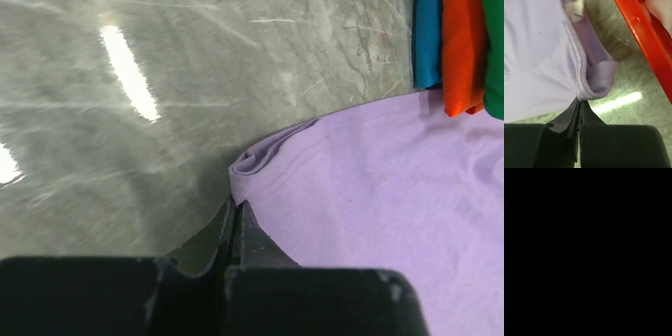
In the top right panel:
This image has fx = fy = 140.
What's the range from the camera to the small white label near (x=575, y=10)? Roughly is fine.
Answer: Around 19 centimetres.
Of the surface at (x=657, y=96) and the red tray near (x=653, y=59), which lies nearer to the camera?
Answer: The closer one is the red tray near (x=653, y=59).
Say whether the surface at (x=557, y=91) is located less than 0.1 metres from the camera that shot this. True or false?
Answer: false
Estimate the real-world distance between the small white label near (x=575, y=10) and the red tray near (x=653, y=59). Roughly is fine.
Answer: Looks like 14 centimetres.
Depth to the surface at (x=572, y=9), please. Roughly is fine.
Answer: 19 centimetres from the camera.
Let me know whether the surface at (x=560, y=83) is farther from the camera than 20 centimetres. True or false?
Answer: true
